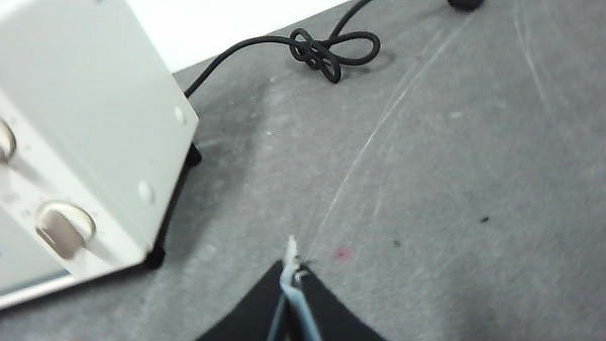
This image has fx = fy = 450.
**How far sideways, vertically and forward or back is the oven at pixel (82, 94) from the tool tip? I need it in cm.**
13.9 centimeters to the left; 1.7 centimeters up; 19.2 centimeters forward

